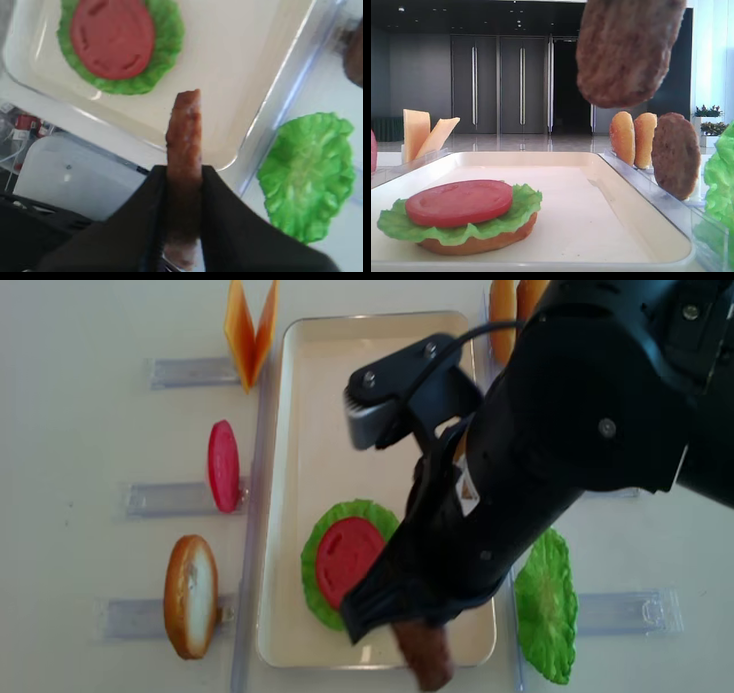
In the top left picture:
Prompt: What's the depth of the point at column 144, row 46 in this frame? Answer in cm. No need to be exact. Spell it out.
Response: twenty-five centimetres

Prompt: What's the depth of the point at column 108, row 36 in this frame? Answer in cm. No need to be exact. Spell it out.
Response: twenty-six centimetres

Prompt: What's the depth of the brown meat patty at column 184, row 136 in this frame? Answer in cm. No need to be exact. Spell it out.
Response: ten centimetres

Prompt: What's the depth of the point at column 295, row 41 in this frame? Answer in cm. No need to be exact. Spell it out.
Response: twenty-six centimetres

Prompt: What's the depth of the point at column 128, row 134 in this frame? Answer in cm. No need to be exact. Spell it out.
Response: twenty-nine centimetres

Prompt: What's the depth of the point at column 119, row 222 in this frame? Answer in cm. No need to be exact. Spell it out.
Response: seven centimetres

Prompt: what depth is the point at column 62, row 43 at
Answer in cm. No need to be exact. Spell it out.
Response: twenty-seven centimetres

